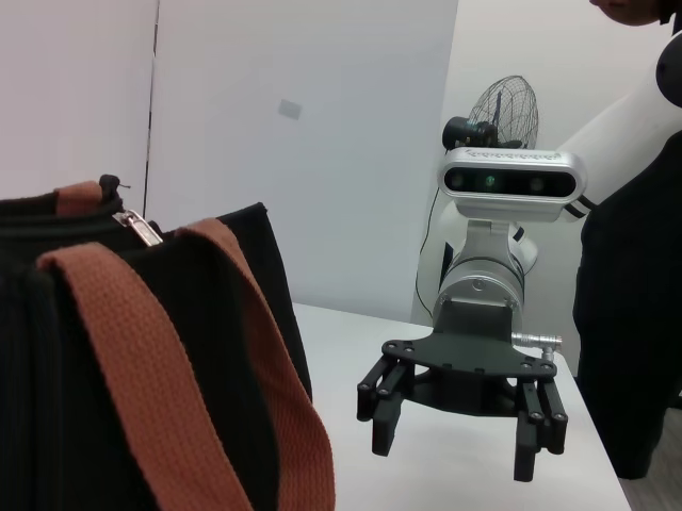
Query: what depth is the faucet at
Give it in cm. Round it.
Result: There isn't a faucet in this view.
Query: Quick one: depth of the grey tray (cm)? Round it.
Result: The camera can't see the grey tray from here.
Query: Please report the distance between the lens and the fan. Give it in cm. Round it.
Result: 215 centimeters
